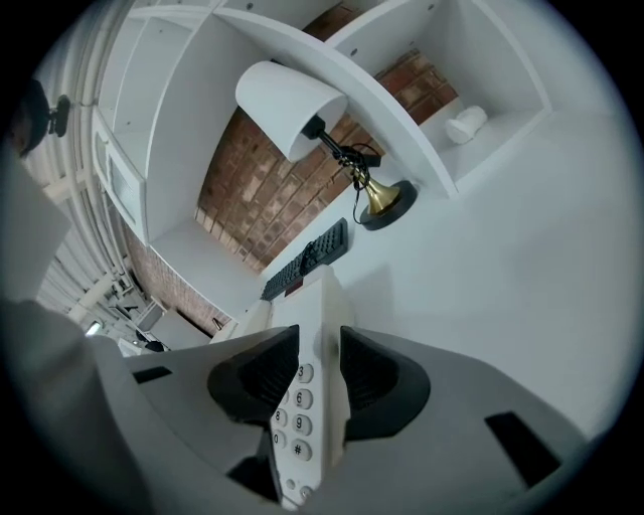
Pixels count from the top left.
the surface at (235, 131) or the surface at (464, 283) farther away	The surface at (235, 131)
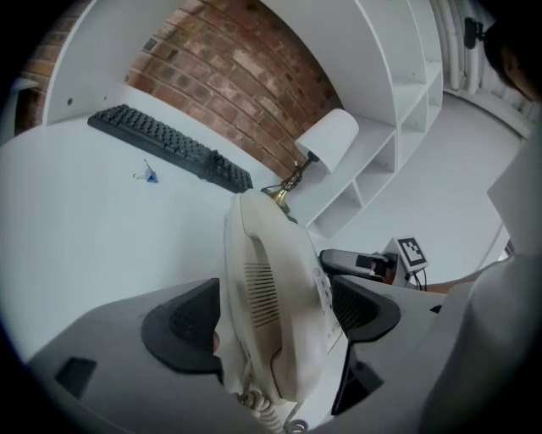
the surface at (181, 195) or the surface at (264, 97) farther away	The surface at (264, 97)
